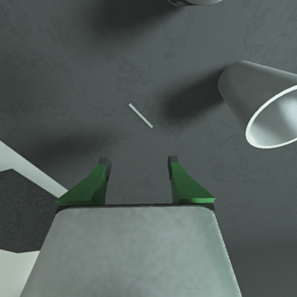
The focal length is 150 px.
Of the two, the spot at pixel 74,138 and the cup at 282,113, the farther is the spot at pixel 74,138.
Judging by eye, the spot at pixel 4,28 is 157 mm from the camera.
In the comparison between the spot at pixel 37,104 and the spot at pixel 225,26, the closer to the camera is the spot at pixel 225,26.
Between the spot at pixel 166,10 and the spot at pixel 2,228, the greater distance from the camera belongs to the spot at pixel 2,228.
As the crow flies, the cup at 282,113 to the spot at pixel 2,228 is 2306 mm.
Along the camera's viewing axis, the spot at pixel 227,84 is 172 mm out.
